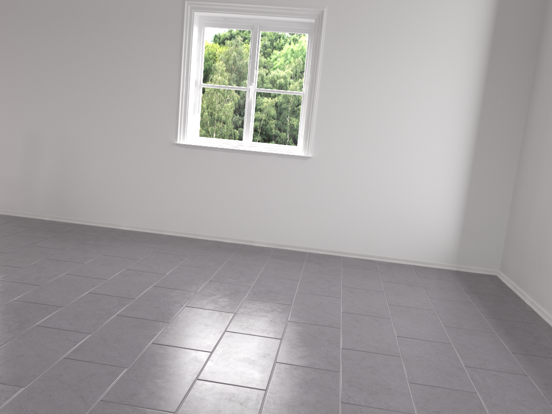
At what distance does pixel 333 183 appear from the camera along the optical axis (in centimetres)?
418

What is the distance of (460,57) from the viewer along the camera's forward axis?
153 inches

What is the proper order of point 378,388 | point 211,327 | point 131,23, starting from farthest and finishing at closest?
1. point 131,23
2. point 211,327
3. point 378,388

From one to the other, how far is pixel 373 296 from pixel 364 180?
1.22 meters

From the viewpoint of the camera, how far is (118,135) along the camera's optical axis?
14.4 ft

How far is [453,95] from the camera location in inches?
155

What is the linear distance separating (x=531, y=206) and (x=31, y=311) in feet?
11.2

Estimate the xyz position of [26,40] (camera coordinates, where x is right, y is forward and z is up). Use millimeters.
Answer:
(-2282, 4375, 1522)

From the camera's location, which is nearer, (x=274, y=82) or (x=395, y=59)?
(x=395, y=59)

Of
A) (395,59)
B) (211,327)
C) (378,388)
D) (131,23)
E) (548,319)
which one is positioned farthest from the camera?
(131,23)

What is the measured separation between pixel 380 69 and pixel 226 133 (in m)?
1.49

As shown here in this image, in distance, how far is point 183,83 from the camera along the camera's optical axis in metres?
4.24

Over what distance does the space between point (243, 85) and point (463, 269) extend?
100 inches

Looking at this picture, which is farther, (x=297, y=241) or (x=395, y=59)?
(x=297, y=241)

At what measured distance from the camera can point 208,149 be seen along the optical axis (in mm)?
4274

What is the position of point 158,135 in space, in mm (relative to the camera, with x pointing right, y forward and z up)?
(-1069, 4339, 653)

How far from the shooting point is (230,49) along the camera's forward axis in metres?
4.34

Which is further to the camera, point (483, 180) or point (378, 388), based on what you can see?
point (483, 180)

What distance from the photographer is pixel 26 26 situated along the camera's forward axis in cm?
436

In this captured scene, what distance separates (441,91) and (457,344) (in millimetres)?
2196

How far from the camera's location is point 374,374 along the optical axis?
220 centimetres

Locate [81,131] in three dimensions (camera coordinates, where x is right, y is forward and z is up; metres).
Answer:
(-1.81, 4.44, 0.70)

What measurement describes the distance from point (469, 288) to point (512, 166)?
1107 mm
